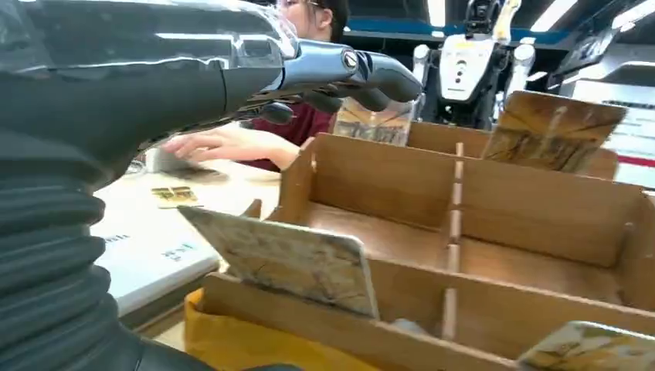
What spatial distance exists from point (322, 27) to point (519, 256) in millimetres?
840

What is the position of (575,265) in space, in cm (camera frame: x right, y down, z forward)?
(14.4, 4.6, 19.3)

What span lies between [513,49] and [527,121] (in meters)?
1.941

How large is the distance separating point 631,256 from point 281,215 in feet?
0.637

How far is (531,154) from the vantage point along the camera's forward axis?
0.622 feet

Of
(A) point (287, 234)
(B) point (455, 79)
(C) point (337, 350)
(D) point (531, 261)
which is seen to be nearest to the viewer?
(A) point (287, 234)

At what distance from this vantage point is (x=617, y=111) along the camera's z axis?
0.523 ft

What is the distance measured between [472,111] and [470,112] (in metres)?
0.013

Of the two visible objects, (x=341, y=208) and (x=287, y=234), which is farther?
(x=341, y=208)

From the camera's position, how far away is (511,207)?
0.656ft

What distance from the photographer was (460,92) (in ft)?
5.971

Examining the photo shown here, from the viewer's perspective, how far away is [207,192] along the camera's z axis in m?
0.474

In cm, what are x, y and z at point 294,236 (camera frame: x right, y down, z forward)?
(-1.0, 1.2, 8.4)

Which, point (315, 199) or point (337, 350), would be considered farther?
point (315, 199)

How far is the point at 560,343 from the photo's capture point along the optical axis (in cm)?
8.6

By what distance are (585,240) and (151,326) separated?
0.258 m

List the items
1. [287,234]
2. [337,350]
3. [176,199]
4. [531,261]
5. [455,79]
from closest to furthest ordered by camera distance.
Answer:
1. [287,234]
2. [337,350]
3. [531,261]
4. [176,199]
5. [455,79]

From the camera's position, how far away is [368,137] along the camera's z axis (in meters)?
0.238

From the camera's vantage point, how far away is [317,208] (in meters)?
0.237

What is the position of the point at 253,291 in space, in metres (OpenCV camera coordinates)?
(-0.030, 0.039, 0.125)

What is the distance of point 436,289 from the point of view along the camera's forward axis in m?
0.130

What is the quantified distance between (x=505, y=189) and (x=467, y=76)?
1.829m

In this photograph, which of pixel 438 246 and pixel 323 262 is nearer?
pixel 323 262
